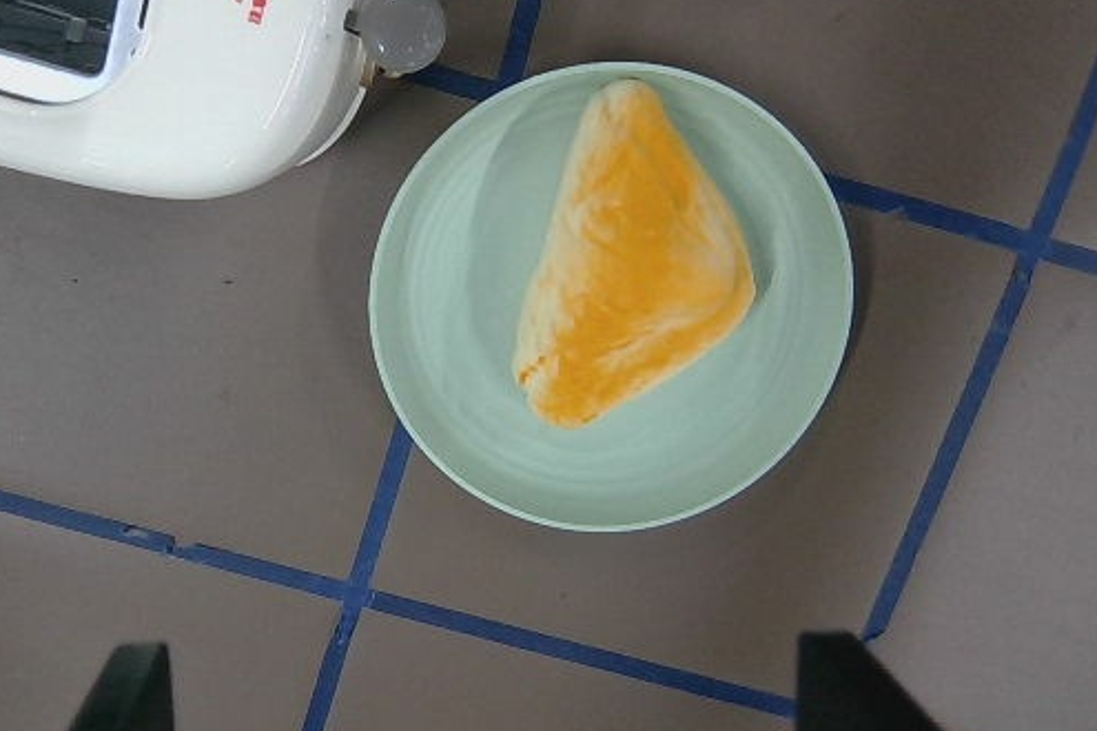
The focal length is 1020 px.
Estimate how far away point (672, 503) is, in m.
0.447
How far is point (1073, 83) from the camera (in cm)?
42.3
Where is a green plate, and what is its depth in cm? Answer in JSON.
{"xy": [679, 448], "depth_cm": 45.0}
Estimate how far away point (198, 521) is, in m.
0.471
